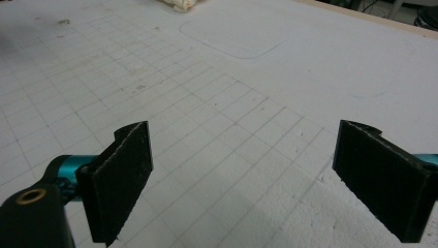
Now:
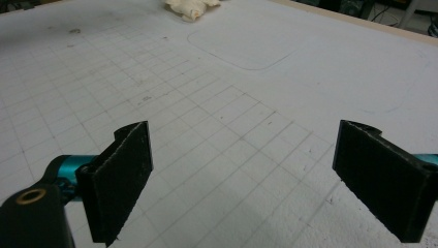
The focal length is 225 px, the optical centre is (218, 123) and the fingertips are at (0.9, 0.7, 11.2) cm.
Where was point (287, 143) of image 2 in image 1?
[280, 127]
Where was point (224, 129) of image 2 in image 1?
[218, 115]
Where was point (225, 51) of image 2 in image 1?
[218, 40]
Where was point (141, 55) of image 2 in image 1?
[133, 45]
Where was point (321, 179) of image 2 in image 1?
[313, 159]
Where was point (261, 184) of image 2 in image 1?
[256, 165]
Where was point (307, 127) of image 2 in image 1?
[299, 112]
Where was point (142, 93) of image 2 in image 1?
[135, 82]
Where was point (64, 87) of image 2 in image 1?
[56, 77]
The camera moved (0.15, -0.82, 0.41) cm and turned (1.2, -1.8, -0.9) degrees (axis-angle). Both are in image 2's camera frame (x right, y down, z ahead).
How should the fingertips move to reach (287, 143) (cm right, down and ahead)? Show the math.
In image 1: (280, 127)
Lens distortion: small
Without the rotation = (280, 127) rotated by (-1.2, 1.8, 0.9) degrees = (288, 133)
Shift in y = 133 - 143 = -10 px
Pixels from centre = 133 - 123 = 10 px
Depth = (focal length * move down - pixels from centre * move ahead) / shift = (225 * (-0.82) - 10 * 0.41) / (-10) = (-184.5 - 4.1) / (-10) = -188.6 / (-10) = 18.9 cm
Right of the camera = (x - centre x) * depth / focal length = (287 - 218) * 18.9 / 225 = 5.8 cm
Down from the camera = (y - centre y) * depth / focal length = (143 - 123) * 18.9 / 225 = 1.7 cm
From the fingertips = (right, down, depth) - fingertips = (5.8, 1.7, 18.9) - (0.9, 0.7, 11.2) = (4.9, 1.0, 7.7) cm
Would the fingertips close on that exact spot? no
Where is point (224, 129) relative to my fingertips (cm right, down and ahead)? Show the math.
In image 1: (218, 115)
Lens distortion: small
Without the rotation = (218, 115) rotated by (-1.2, 1.8, 0.9) degrees = (225, 120)
Shift in y = 120 - 129 = -9 px, too small to triangulate
Estimated depth ~ 20.0 cm
Right of the camera = (x - centre x) * depth / focal length = (224 - 218) * 20.0 / 225 = 0.5 cm
Down from the camera = (y - centre y) * depth / focal length = (129 - 123) * 20.0 / 225 = 0.5 cm
From the fingertips = (right, down, depth) - fingertips = (0.5, 0.5, 20.0) - (0.9, 0.7, 11.2) = (-0.4, -0.2, 8.8) cm
Would the fingertips close on that exact spot? no
